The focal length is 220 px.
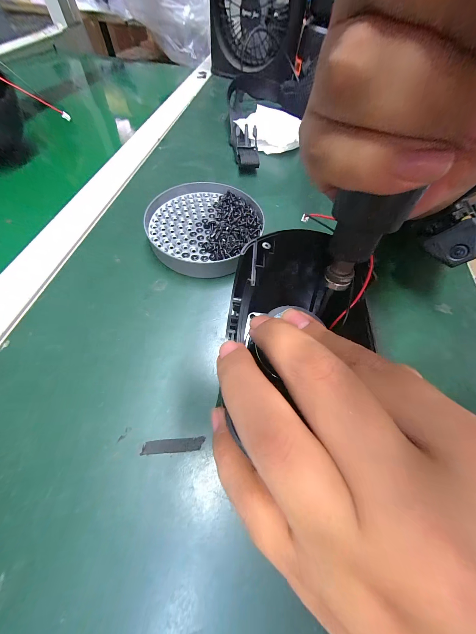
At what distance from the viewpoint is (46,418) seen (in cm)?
13.8

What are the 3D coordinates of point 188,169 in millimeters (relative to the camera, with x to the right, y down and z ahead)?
(-65, -193, 280)

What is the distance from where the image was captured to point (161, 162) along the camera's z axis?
11.15 inches

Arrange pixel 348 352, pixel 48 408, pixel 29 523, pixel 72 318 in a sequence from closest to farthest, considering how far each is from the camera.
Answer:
pixel 348 352
pixel 29 523
pixel 48 408
pixel 72 318

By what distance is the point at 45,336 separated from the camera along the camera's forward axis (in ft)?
0.538

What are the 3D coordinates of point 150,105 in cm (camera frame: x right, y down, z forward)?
(-32.8, -79.2, 79.7)

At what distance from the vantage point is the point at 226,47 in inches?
16.13

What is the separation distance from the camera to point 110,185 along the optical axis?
0.250 metres

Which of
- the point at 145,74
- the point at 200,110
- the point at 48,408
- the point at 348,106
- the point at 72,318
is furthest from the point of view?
the point at 145,74

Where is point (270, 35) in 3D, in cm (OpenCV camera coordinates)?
(5.6, -49.3, 37.2)

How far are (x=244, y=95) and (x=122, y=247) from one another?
1.214ft

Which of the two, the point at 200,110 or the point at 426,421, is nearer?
the point at 426,421

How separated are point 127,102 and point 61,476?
3.773 ft

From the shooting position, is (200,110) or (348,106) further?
(200,110)

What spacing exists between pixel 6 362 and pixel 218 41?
2.011ft

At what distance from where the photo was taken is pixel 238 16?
1.224 ft

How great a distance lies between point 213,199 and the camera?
0.774 feet

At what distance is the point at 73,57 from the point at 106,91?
0.694ft

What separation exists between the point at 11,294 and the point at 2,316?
0.020 m

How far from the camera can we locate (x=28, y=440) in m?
0.133

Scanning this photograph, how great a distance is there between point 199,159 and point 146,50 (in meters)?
0.718

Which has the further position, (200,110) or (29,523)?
(200,110)

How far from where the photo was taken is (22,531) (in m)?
0.114
